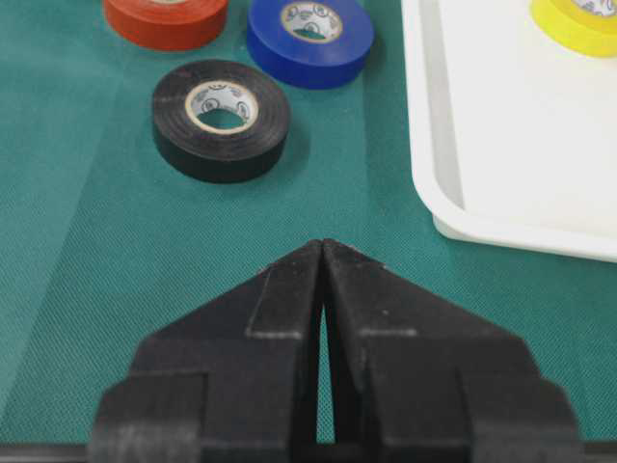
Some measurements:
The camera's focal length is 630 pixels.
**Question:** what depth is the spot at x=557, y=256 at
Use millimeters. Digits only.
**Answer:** 305

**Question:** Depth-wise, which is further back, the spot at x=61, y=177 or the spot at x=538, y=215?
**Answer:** spot at x=538, y=215

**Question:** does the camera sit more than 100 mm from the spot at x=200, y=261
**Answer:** Yes.

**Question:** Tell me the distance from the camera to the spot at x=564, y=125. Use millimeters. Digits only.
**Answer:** 361

